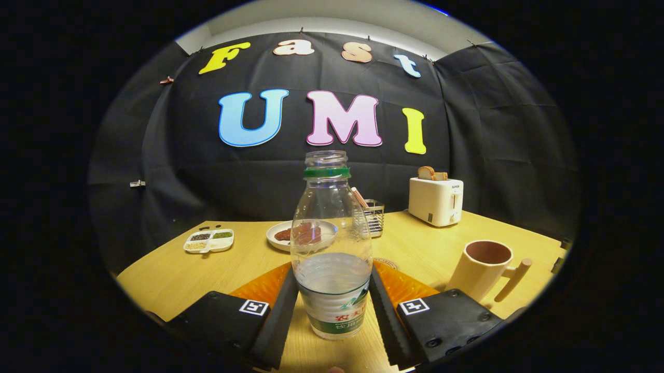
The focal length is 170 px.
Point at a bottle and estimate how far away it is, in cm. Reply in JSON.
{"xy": [332, 248], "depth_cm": 10.0}
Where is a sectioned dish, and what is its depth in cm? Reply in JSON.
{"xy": [209, 241], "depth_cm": 34.4}
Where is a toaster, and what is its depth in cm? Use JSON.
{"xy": [436, 201], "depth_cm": 45.7}
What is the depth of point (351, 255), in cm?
10.2
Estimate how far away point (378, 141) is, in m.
0.708
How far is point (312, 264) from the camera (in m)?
0.101
